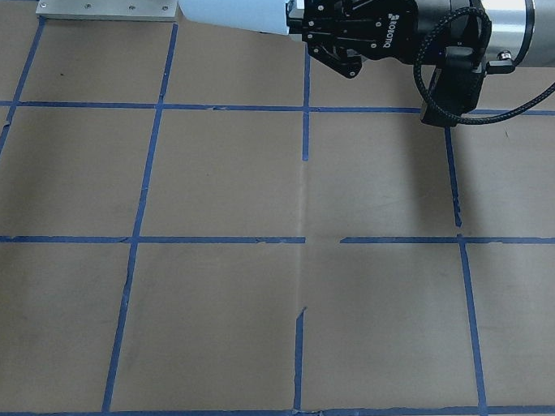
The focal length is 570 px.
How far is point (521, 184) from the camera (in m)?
0.919
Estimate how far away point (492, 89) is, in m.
1.006
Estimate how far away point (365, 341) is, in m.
0.784
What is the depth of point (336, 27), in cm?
48.9
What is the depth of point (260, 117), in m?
0.958
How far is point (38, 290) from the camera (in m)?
0.799
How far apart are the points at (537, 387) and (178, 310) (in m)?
0.505
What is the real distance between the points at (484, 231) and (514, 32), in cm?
44.7
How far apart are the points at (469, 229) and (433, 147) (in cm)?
15.5
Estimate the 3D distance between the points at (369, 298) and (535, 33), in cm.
46.9
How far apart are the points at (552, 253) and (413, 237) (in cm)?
21.5
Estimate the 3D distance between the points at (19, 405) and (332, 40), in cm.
62.6
